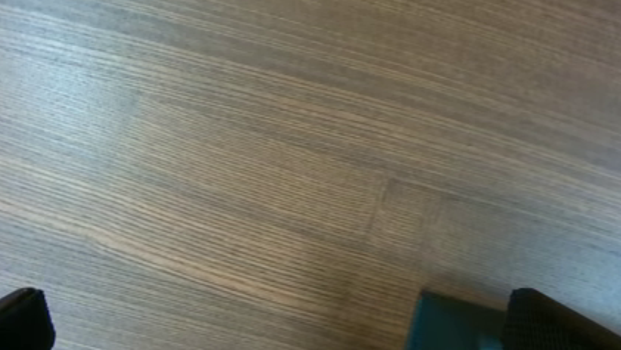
1. Can you tell how far the spot at pixel 539,157 is from the camera?
12.5 inches
2. Tell me how far into the scene the spot at pixel 527,327 sits, measured from the camera.
3.6 inches
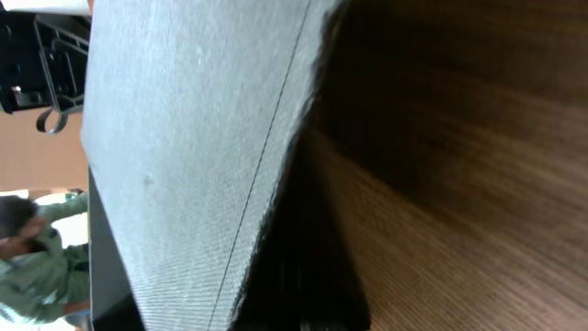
3. Can you tell how far the spot at pixel 379,255 is from the camera?
5.0 inches
4. Tell me how far into the scene the spot at pixel 29,75 sits, measured from the camera.
7.9 inches
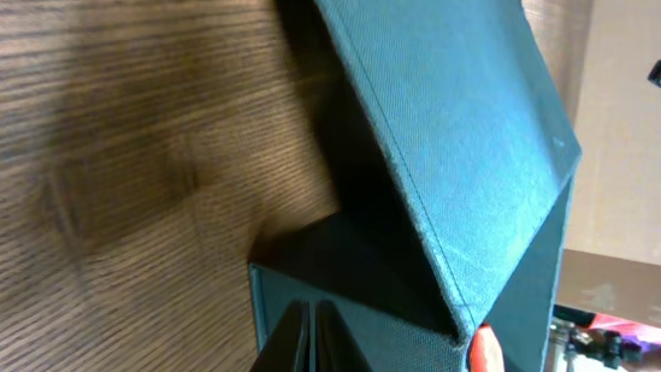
5. Can you tell how far the spot at pixel 617,214 is from the camera?
31.5 inches
6. Tell me how far into the scene the spot at pixel 432,98 sits, measured from the camera.
4.6 inches
